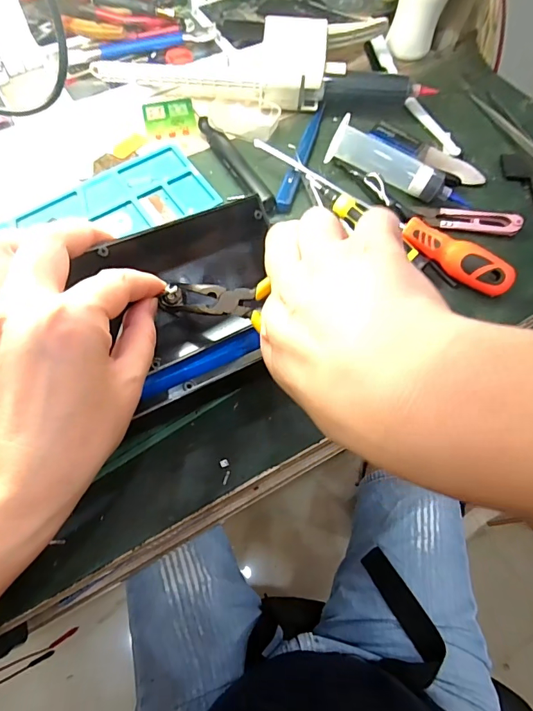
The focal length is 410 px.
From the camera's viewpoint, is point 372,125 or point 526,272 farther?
point 372,125

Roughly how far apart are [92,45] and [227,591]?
2.104 ft

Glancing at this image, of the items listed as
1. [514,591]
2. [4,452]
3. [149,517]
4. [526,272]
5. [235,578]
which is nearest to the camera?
[4,452]

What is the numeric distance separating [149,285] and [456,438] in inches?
6.93

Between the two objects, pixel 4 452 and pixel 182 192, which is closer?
pixel 4 452

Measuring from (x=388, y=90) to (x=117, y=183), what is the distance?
0.977 ft

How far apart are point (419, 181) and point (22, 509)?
406mm

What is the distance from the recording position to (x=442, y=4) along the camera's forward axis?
48.0 centimetres

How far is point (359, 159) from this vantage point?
16.87 inches

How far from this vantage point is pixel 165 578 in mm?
456

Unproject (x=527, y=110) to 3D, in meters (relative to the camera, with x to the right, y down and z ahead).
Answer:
(0.269, -0.249, 0.484)

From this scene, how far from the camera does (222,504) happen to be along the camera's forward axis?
16.27 inches

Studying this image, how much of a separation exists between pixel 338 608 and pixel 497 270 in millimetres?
447

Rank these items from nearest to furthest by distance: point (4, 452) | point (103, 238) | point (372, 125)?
point (4, 452) → point (103, 238) → point (372, 125)

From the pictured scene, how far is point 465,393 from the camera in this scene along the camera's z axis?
0.124 metres

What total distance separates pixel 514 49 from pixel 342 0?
15.97 inches

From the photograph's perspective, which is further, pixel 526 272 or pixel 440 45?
pixel 440 45

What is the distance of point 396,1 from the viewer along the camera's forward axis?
503 millimetres

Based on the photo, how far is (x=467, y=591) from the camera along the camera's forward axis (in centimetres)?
50.7

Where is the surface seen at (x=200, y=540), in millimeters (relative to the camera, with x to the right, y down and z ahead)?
(-84, 236, 493)

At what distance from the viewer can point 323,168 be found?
0.429m

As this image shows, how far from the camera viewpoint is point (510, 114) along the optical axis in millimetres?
474

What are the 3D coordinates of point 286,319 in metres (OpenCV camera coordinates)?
(0.008, -0.015, 0.194)
